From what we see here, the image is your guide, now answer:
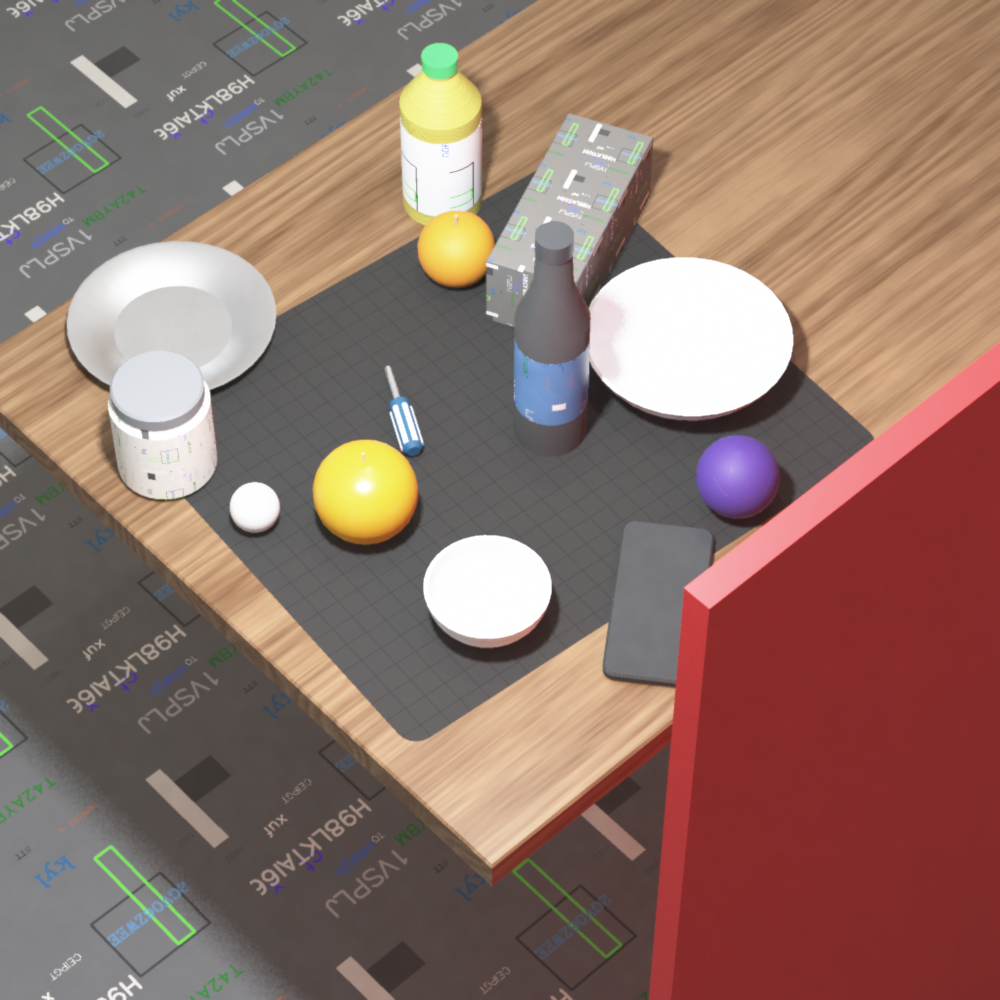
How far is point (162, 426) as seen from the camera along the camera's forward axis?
2.278 meters

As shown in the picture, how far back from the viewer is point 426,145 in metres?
2.461

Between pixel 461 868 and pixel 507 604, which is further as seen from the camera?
pixel 461 868

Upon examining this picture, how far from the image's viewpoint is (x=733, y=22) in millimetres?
2700

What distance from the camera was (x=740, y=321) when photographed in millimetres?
2451

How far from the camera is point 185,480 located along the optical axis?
233.3 cm

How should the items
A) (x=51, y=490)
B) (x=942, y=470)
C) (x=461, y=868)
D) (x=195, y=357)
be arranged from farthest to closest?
(x=51, y=490)
(x=461, y=868)
(x=195, y=357)
(x=942, y=470)

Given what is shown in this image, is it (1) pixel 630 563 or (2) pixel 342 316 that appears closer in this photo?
(1) pixel 630 563

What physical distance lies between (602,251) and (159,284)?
380 millimetres

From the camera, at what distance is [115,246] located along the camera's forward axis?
3.446 m

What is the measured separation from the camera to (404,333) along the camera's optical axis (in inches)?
96.95

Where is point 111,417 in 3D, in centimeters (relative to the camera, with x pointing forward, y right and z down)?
(229.9, -30.7, -6.5)

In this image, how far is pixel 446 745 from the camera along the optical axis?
7.239 ft

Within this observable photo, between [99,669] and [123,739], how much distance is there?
9.4 centimetres

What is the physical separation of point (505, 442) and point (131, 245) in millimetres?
1174

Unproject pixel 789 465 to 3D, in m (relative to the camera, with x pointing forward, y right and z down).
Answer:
(2.374, 0.236, -0.028)

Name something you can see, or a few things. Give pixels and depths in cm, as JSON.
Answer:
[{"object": "jar", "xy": [162, 425], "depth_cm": 227.7}, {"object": "bottle", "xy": [551, 350], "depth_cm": 227.6}]

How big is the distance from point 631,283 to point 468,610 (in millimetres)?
347
